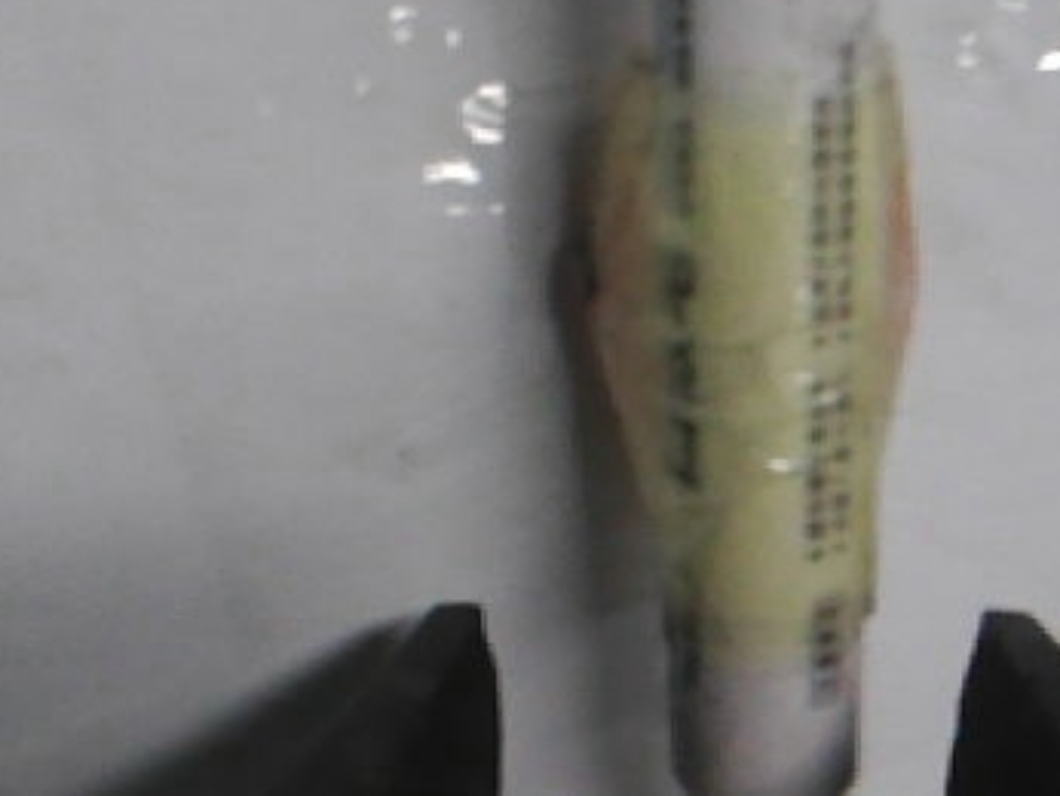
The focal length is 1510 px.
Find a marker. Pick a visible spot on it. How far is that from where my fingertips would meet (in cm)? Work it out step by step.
Where the fingertips would meet: at (735, 717), depth ≈ 11.6 cm
Marker: at (755, 411), depth ≈ 12.4 cm
Ahead = object depth - fingertip depth = 12.4 - 11.6 = 0.8 cm
Right of the fingertips ≈ 0.2 cm
Down from the fingertips ≈ -2.3 cm
Straight-line distance = √(ahead² + right² + down²) = √(0.8² + 0.2² + (-2.3)²) = 2.4 cm
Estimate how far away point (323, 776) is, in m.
0.086
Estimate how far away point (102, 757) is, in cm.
13.3
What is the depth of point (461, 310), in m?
0.137
